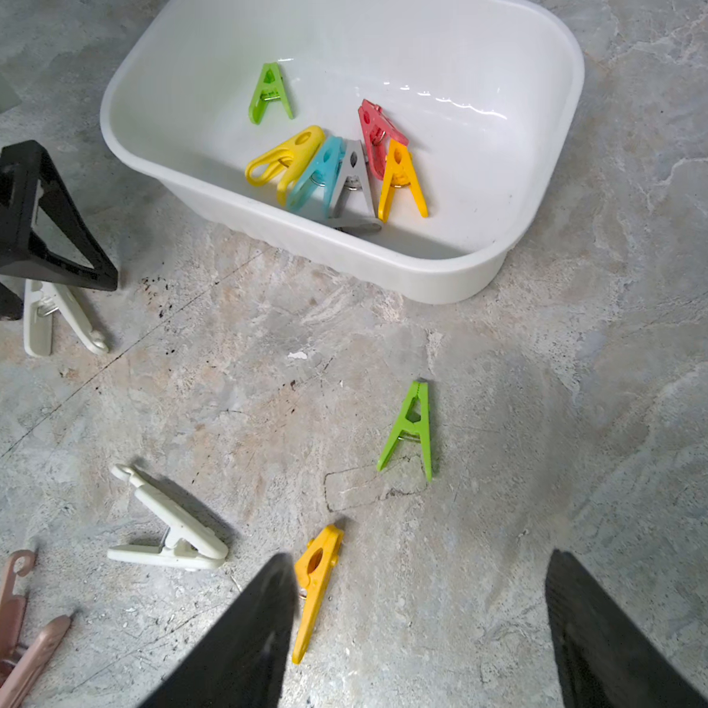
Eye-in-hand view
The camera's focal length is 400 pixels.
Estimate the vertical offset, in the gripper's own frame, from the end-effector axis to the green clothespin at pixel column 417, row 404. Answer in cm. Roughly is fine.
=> Down: 4 centimetres.
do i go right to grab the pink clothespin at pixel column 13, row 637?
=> No.
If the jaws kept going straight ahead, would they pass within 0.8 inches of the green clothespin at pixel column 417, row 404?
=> No.
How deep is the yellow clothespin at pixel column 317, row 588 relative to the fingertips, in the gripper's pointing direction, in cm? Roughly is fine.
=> 6 centimetres.
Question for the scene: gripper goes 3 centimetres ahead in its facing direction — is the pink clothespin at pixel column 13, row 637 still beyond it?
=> Yes.
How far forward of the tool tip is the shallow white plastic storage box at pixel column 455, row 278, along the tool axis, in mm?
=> 118 millimetres.
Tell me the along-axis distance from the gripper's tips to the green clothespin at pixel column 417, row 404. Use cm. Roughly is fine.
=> 12 centimetres.
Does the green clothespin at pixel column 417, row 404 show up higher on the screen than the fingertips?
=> Yes.
